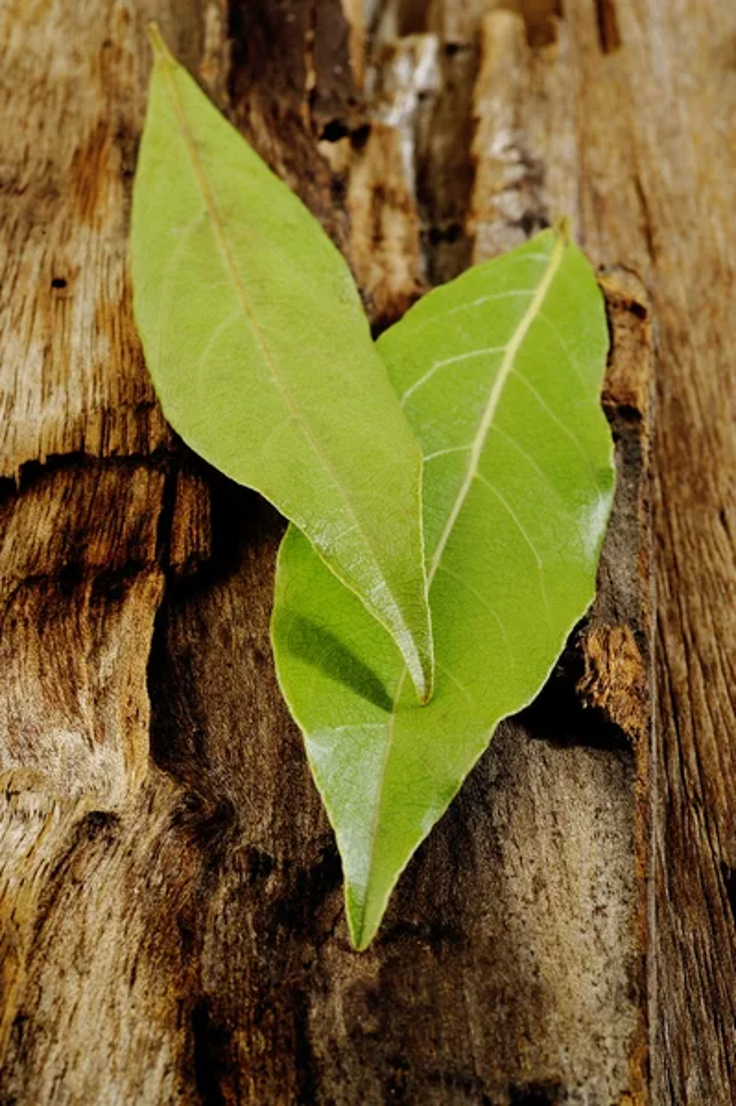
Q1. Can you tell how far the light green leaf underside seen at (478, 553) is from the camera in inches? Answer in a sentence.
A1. The distance between the lens and the light green leaf underside seen at (478, 553) is 6.6 inches.

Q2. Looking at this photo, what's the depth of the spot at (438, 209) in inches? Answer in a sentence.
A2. Looking through the camera, the spot at (438, 209) is about 9.6 inches away.

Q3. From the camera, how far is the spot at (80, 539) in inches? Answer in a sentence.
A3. From the lens, the spot at (80, 539) is about 7.2 inches away.

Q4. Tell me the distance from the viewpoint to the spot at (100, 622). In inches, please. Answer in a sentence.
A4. The distance from the camera to the spot at (100, 622) comes out to 6.9 inches.

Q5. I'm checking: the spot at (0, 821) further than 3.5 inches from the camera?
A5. yep

